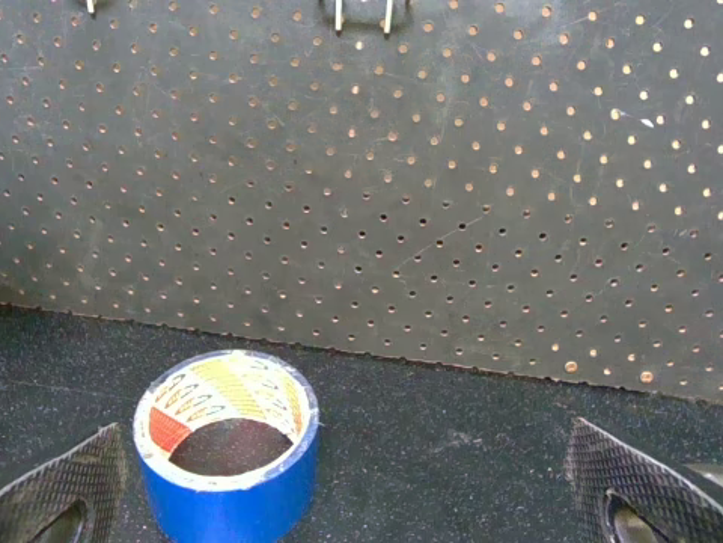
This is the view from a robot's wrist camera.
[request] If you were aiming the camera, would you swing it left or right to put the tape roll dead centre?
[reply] left
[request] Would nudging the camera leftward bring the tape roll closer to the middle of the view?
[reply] yes
